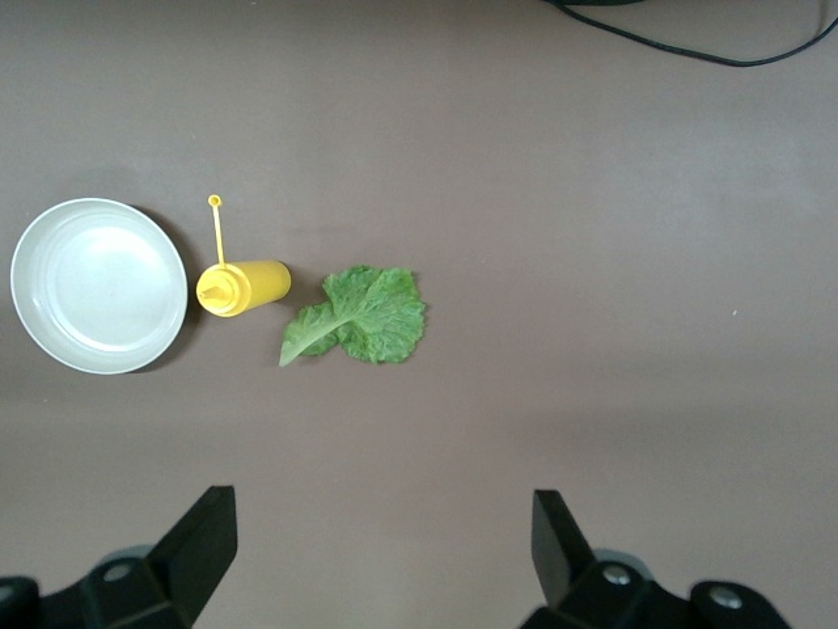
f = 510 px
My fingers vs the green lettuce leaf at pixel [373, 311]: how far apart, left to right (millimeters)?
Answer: Left: 39 mm
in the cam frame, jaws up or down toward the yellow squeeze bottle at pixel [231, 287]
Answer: Up
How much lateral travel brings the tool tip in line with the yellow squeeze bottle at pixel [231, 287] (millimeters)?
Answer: Left: 151 mm
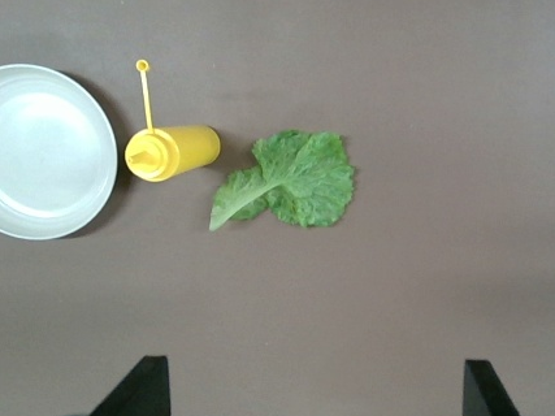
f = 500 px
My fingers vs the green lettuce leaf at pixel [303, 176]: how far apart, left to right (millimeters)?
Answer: Left: 42 mm
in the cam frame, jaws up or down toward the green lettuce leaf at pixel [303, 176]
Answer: Up
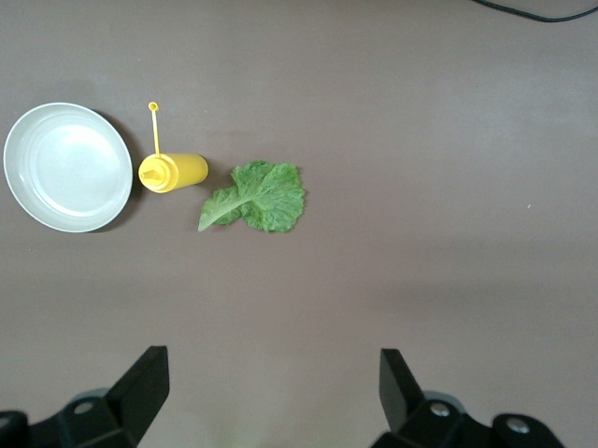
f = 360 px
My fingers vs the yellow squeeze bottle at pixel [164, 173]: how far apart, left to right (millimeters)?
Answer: Left: 147 mm
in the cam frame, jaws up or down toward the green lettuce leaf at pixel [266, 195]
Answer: Up
